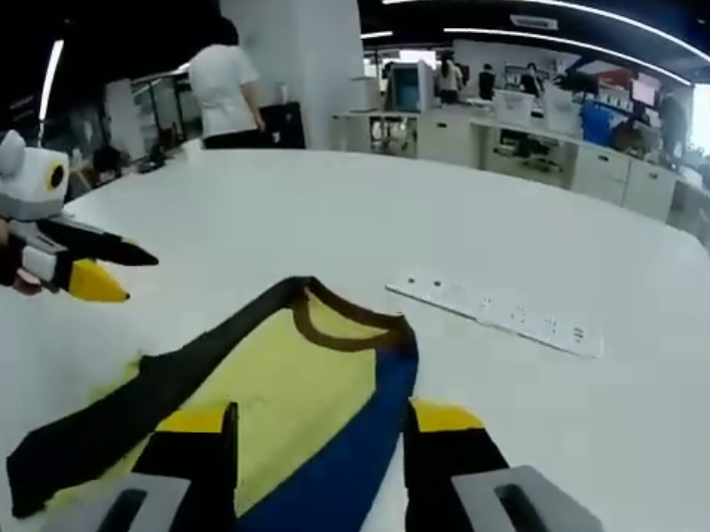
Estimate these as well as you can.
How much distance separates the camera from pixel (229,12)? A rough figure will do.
2252 mm.
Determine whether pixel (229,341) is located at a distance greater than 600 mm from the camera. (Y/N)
N.
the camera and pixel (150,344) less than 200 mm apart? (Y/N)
N.
